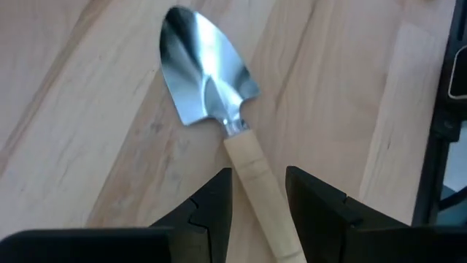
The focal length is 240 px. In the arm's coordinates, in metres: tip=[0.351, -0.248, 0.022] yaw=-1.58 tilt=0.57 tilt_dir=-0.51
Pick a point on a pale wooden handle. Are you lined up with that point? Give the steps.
Pale wooden handle: pixel (255, 175)
Going straight down, the gripper lands at: (244, 174)
Offset right in the picture ~ 0.006 m
Offset up in the picture ~ -0.001 m
Picture right, in the arm's axes = (cos(yaw), sin(yaw)) = (cos(-1.58), sin(-1.58)) = (-0.009, -1.000)
Picture up, in the arm's axes = (-sin(yaw), cos(yaw)) = (1.000, -0.009)
Move = offset right * picture right + offset up * picture up = 0.006 * (-0.009, -1.000) + (-0.001) * (1.000, -0.009) = (-0.001, -0.006) m
Goal = tip + move = (0.351, -0.248) + (-0.001, -0.006) = (0.350, -0.254) m
Distance to move = sqrt((-0.001)**2 + (-0.006)**2) = 0.006 m
Lined up (within 0.02 m)? 0.006 < 0.02, so yes
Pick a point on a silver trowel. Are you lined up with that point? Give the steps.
Silver trowel: pixel (206, 77)
Going straight down, the gripper lands at: (244, 174)
Offset right in the picture ~ -0.020 m
Offset up in the picture ~ 0.054 m
Picture right, in the arm's axes = (cos(yaw), sin(yaw)) = (cos(-1.58), sin(-1.58)) = (-0.009, -1.000)
Picture up, in the arm's axes = (-sin(yaw), cos(yaw)) = (1.000, -0.009)
Move = offset right * picture right + offset up * picture up = -0.020 * (-0.009, -1.000) + 0.054 * (1.000, -0.009) = (0.054, 0.020) m
Goal = tip + move = (0.351, -0.248) + (0.054, 0.020) = (0.405, -0.228) m
Distance to move = sqrt(0.054**2 + 0.020**2) = 0.058 m
Lined up (within 0.02 m)? 0.058 >= 0.02, so no
